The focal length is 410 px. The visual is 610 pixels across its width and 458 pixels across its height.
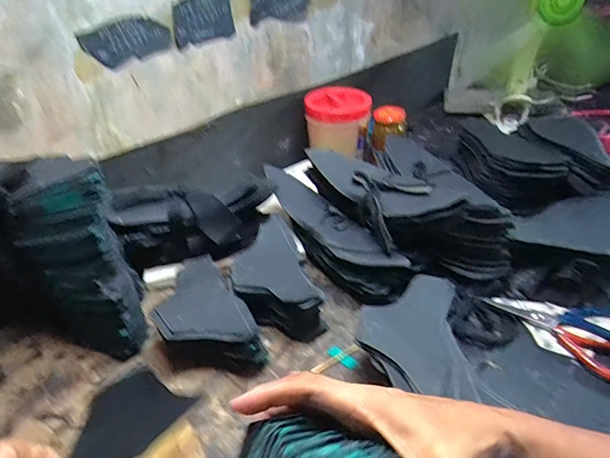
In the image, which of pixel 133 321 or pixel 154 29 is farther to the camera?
pixel 154 29

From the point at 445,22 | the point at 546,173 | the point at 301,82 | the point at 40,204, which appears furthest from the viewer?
the point at 445,22

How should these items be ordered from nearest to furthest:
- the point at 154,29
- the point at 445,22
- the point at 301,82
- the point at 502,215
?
the point at 502,215 → the point at 154,29 → the point at 301,82 → the point at 445,22

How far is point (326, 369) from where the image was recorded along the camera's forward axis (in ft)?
1.463

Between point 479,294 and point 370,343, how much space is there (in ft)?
0.666

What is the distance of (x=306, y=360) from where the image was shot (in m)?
0.456

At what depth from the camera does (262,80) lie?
723 mm

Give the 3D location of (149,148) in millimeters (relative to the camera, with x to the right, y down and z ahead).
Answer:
(-234, -122, 615)

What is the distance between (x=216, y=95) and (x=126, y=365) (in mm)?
430

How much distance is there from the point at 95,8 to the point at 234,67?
0.719ft

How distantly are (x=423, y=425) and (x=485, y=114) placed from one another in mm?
956

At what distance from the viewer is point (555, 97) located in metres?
1.026

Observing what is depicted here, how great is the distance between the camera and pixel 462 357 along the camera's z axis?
15.64 inches

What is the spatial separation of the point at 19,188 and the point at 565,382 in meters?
0.575

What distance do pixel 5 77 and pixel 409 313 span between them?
0.527m

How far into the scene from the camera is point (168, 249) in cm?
55.2

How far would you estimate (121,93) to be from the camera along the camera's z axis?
1.861 feet

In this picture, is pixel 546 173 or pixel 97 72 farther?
pixel 546 173

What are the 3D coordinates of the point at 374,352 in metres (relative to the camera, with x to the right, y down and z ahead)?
(0.067, 0.118, 0.388)

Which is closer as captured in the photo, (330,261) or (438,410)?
(438,410)

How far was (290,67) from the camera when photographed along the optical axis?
75.0cm

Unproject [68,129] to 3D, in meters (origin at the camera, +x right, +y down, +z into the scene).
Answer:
(-0.313, -0.131, 0.538)

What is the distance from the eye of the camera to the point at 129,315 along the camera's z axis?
44.4 cm
